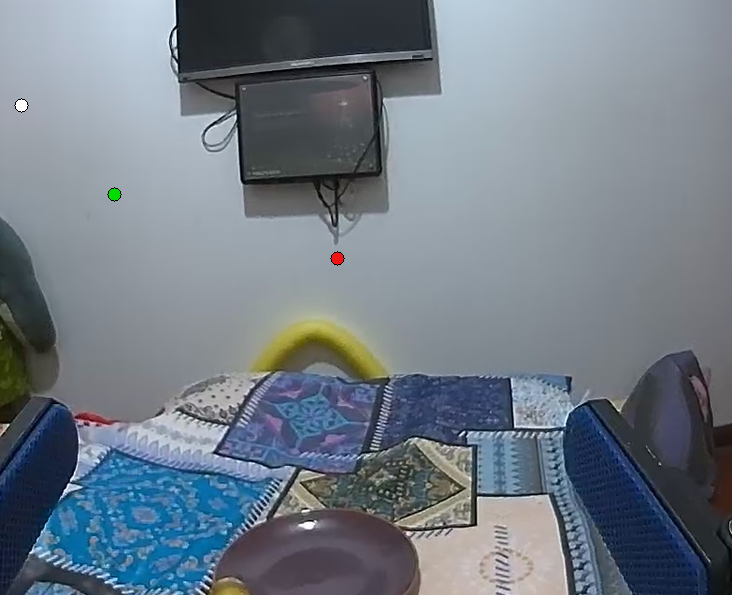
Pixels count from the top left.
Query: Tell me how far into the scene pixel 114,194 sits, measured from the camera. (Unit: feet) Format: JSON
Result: {"result_ft": 5.4}
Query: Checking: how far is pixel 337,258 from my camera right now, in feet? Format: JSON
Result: {"result_ft": 5.4}
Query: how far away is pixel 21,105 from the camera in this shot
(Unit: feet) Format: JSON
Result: {"result_ft": 5.2}
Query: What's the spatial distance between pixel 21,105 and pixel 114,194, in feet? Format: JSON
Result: {"result_ft": 1.6}
